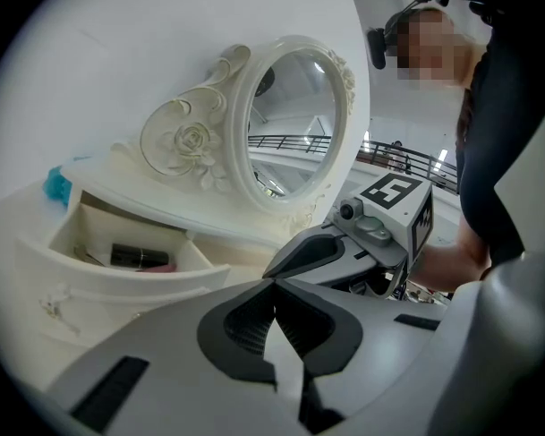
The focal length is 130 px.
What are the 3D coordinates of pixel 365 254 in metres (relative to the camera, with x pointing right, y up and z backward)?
(0.088, -0.036, -0.112)

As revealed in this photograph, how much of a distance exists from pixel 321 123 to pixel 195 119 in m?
5.494

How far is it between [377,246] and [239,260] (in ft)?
1.012

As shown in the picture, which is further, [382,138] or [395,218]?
[382,138]

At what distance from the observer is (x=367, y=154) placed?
9.303 feet

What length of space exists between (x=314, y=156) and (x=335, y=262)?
415.1cm

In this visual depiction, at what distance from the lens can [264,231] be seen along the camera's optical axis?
46.0 cm

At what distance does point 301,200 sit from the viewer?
0.522m

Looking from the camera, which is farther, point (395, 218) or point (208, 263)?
point (208, 263)

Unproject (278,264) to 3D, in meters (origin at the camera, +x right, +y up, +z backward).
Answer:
(0.006, -0.047, -0.134)

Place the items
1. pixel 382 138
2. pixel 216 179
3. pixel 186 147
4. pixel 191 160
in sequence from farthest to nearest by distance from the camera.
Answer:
pixel 382 138 → pixel 216 179 → pixel 191 160 → pixel 186 147

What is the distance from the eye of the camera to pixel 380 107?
271.1 cm

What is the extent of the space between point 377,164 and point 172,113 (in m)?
3.776

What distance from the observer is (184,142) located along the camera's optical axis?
18.7cm

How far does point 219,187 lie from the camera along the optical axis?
28.9 centimetres

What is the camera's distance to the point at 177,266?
0.160m

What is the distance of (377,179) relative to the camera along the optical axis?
0.458 ft
